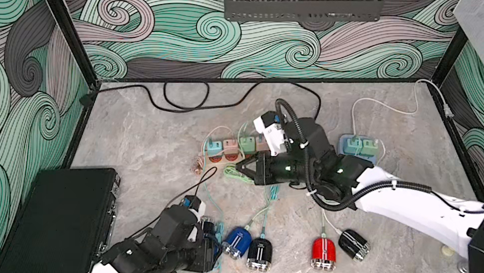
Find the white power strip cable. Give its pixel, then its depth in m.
(449, 112), 1.188 m
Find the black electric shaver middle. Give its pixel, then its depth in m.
(260, 254), 0.835 m
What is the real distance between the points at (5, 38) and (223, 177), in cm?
62.8
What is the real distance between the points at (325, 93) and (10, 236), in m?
0.949
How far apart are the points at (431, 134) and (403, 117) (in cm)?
9.1
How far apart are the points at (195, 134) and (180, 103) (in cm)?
13.5
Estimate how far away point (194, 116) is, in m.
1.142
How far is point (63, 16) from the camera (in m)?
1.062
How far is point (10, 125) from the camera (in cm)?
86.4
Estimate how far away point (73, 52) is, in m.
1.149
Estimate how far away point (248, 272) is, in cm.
83.6
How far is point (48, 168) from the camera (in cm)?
101.7
